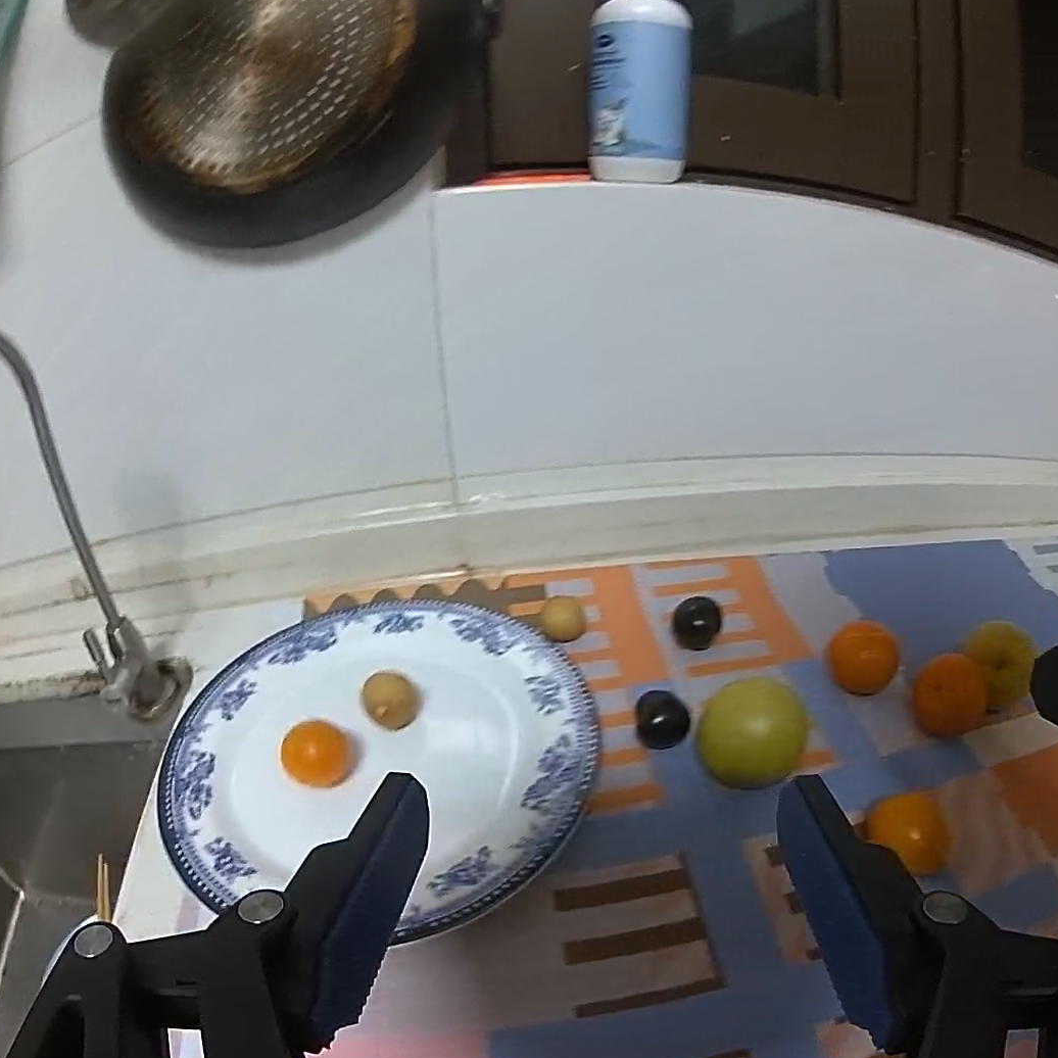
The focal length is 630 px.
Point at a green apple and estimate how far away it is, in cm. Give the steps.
Location: (754, 731)
Edges: (694, 733), (809, 733)
Size in the image = 809 − 694 = 115 px
Real size ≈ 4.9 cm
Depth = focal length × real size / size in the image = 630 × 4.9 / 115 = 26.8 cm
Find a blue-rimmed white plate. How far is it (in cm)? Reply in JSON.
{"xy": [509, 747], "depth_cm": 28.2}
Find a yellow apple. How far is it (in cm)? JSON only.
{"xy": [1004, 660], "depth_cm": 27.9}
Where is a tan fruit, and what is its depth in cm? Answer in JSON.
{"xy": [388, 698], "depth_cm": 27.5}
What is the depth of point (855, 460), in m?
0.436
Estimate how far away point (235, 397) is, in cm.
32.0
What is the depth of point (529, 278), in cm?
32.2
